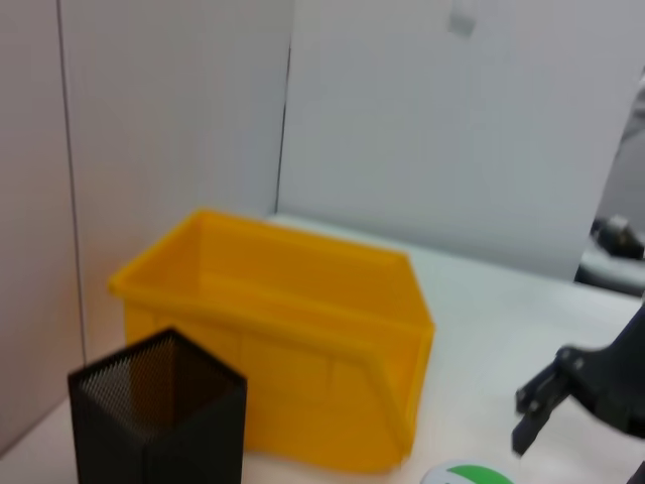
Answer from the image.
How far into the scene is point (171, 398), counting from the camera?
approximately 15.4 inches

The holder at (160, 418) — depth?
approximately 15.3 inches

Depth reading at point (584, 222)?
approximately 30.4 inches

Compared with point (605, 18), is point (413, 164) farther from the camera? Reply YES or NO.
YES

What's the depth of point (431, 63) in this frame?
approximately 28.3 inches

